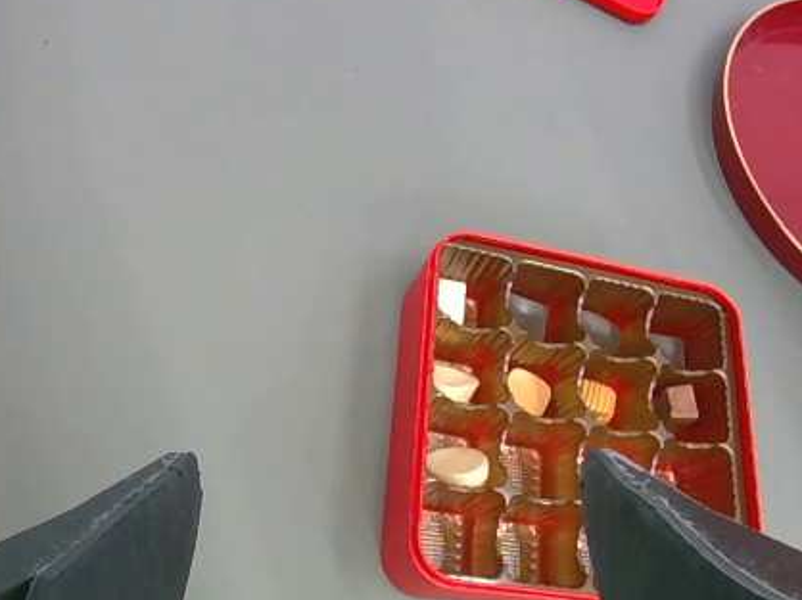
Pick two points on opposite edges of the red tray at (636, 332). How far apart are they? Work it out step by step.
Actual size ≈ 19.1 cm
Opposite edges: (395, 411), (752, 442)
Size in pixels = √((752 - 395)² + (442 - 411)²) = 358 px
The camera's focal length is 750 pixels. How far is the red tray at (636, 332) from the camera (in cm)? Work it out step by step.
Distance = focal length × actual size / size in pixels = 750 × 19.1 / 358 = 40.0 cm
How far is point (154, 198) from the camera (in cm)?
41.6
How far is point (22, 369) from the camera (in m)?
0.367
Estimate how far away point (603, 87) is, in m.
0.535
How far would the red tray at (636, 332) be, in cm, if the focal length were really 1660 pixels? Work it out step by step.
Distance = focal length × actual size / size in pixels = 1660 × 19.1 / 358 = 88.6 cm
